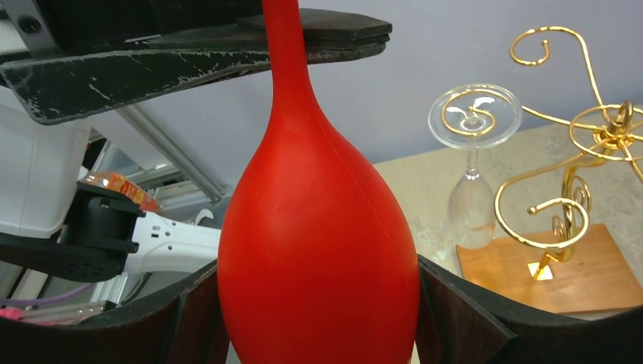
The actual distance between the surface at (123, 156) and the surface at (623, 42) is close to forty-six inches.
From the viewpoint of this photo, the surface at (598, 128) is ten inches away.
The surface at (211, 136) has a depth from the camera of twenty-seven inches.
